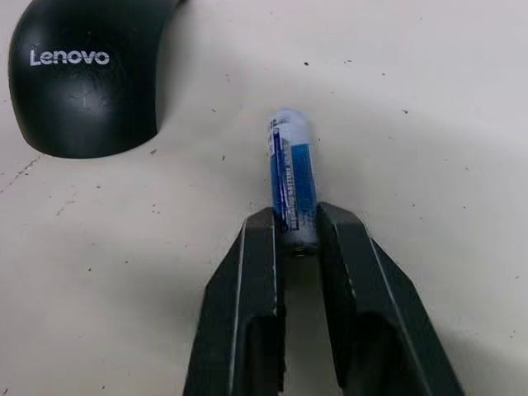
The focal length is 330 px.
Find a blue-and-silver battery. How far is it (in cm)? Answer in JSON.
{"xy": [292, 175], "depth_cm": 9.9}
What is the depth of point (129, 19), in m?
0.12
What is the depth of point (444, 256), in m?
0.10
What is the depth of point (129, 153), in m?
0.11
